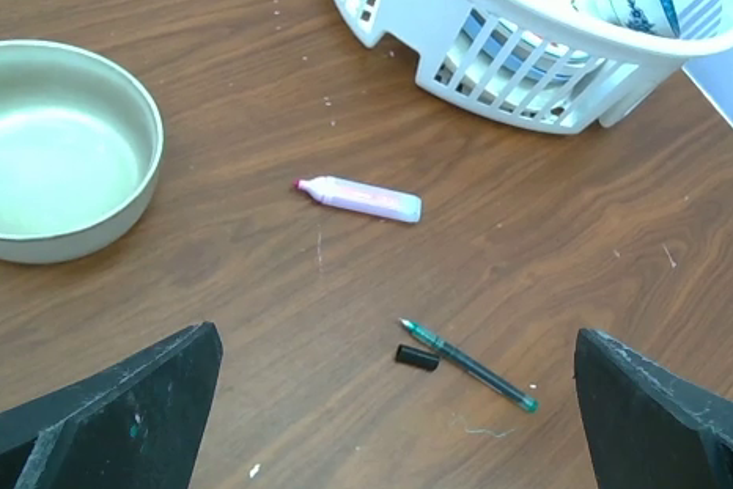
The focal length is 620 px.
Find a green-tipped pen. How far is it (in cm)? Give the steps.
Pixel: (420, 332)
Opposite edges: (400, 319), (536, 408)
Apparent size = √((536 - 400)² + (408 - 319)²) = 163 px
Real size ≈ 12.2 cm
Distance from the camera = focal length · real size / apparent size = 620 · 12.2 / 163 = 46.4 cm
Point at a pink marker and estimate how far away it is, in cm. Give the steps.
Pixel: (353, 195)
Opposite edges: (296, 183), (421, 211)
Apparent size = √((421 - 296)² + (211 - 183)²) = 128 px
Real size ≈ 10.0 cm
Distance from the camera = focal length · real size / apparent size = 620 · 10.0 / 128 = 48.4 cm
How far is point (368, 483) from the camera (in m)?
0.399
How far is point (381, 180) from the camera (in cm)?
50.9
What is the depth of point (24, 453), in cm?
7.6
